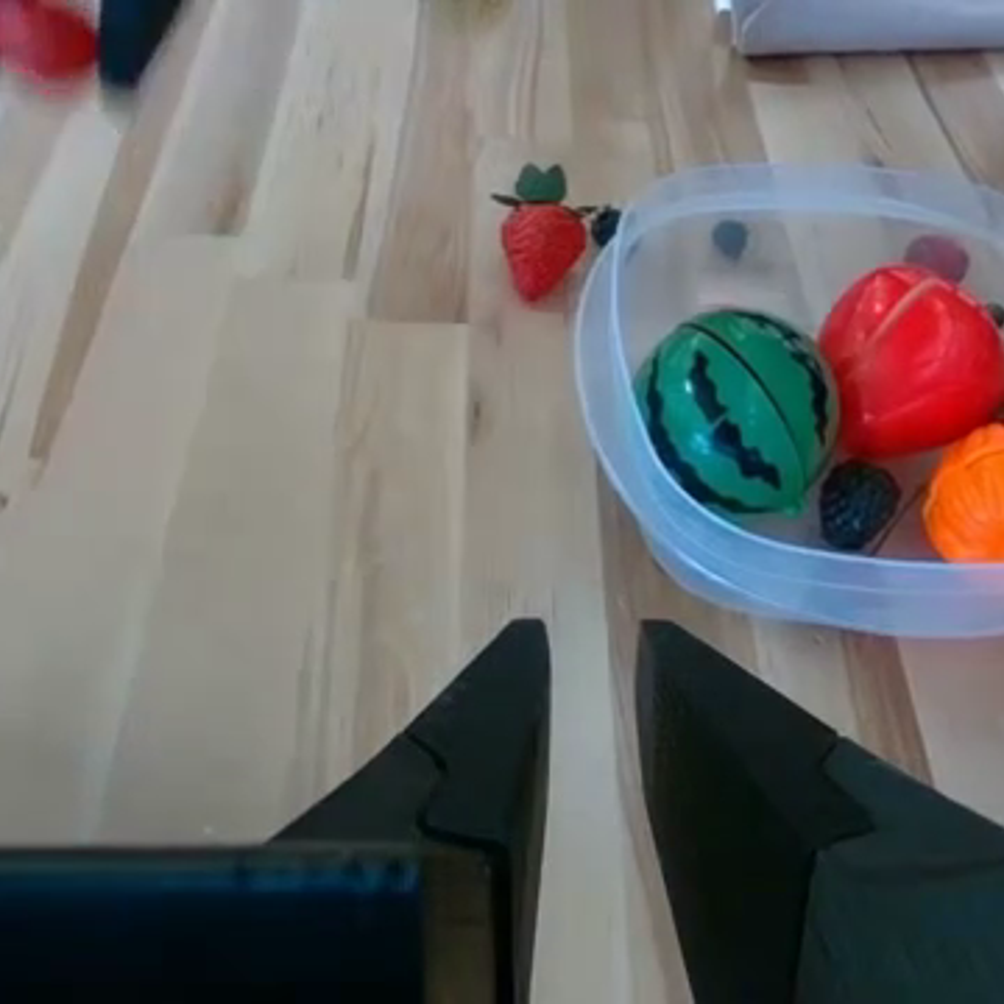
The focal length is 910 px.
Estimate the striped green melon located at (737,402)'s real width, not how big it looks in the image. No need to be exact. Tell me briefly. Around 6 centimetres across.
distance camera the small dark berry located at (857,500)
No need to be exact. Tell me briefly. Close to 27 centimetres.
which is nearer, the strawberry located at (539,232) or the striped green melon located at (737,402)
Tell me briefly. The striped green melon, it seems.
